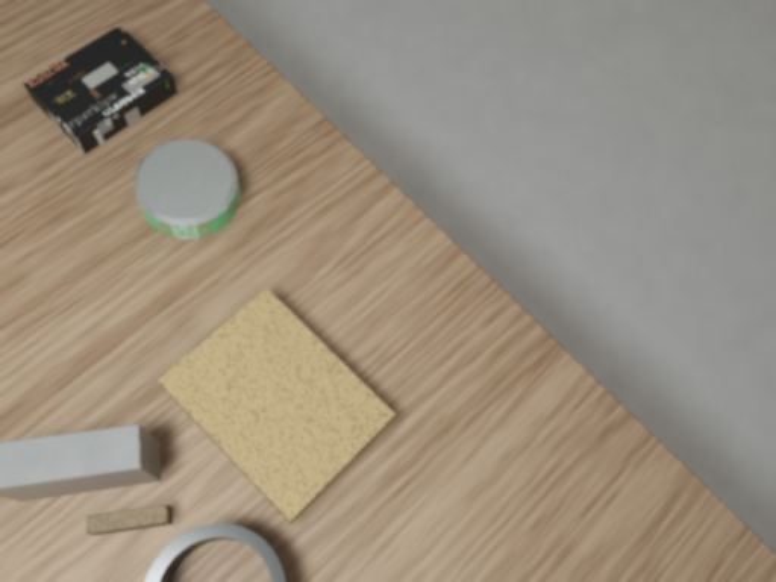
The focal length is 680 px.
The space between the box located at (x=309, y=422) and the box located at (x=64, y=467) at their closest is 29 mm.
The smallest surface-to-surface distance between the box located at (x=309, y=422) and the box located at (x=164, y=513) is 52 mm.
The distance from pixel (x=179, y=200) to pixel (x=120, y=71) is 149 mm.
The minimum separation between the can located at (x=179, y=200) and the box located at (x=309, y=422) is 76 mm.
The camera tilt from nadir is 23°.
